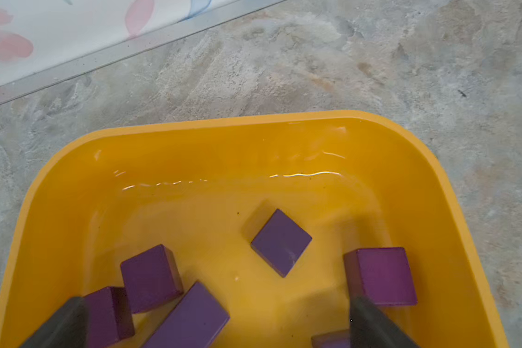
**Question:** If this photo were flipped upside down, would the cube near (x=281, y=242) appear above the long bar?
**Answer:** no

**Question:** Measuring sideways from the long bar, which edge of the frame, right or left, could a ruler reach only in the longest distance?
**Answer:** right

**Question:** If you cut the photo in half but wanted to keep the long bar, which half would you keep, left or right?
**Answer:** left

